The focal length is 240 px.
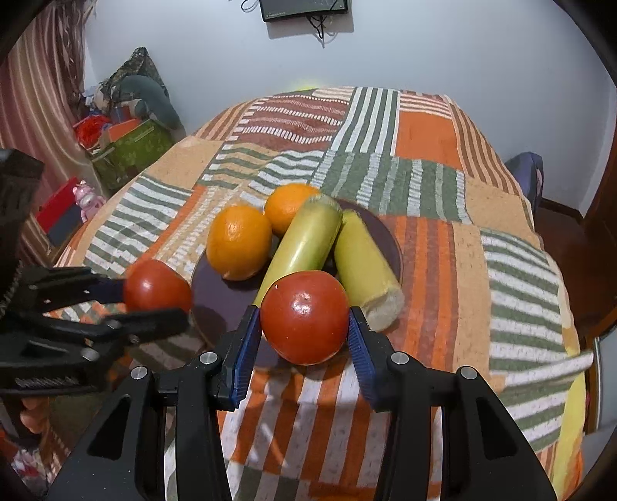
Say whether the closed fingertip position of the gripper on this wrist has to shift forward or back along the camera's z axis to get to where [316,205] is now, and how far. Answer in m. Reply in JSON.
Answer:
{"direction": "forward", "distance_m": 0.053}

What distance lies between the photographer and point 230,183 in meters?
0.35

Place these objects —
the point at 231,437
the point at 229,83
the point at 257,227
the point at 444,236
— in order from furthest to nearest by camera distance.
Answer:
1. the point at 229,83
2. the point at 444,236
3. the point at 257,227
4. the point at 231,437

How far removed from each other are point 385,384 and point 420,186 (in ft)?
0.97

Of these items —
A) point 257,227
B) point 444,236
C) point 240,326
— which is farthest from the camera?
point 444,236

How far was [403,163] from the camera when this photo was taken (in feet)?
1.02

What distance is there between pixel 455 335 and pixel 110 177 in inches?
69.37

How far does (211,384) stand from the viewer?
6.5 centimetres

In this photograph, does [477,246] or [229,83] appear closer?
[477,246]

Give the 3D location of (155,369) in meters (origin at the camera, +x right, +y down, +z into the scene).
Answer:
(-0.126, 0.098, 0.159)

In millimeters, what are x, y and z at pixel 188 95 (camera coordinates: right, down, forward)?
(-703, -996, 1111)

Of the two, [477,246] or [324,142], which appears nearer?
[477,246]

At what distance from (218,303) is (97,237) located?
0.911ft

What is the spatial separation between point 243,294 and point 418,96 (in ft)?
1.88

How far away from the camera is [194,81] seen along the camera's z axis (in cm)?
103.6

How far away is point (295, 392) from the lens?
0.14 metres

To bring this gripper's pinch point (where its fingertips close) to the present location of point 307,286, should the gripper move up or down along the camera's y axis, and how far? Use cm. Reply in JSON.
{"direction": "up", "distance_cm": 2.3}

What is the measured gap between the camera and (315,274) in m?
0.11

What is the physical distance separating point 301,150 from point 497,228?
0.32 meters

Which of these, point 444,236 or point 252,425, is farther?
point 444,236

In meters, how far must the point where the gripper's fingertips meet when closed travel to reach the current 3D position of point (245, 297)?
0.09

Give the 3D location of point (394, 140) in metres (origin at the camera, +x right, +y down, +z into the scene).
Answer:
(0.154, -0.191, 0.342)

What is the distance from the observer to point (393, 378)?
0.07 m

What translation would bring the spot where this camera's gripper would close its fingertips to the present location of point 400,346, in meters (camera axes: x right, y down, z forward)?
(0.070, 0.029, 0.024)

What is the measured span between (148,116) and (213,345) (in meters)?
1.61

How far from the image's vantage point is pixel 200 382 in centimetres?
6.2

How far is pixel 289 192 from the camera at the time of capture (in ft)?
0.73
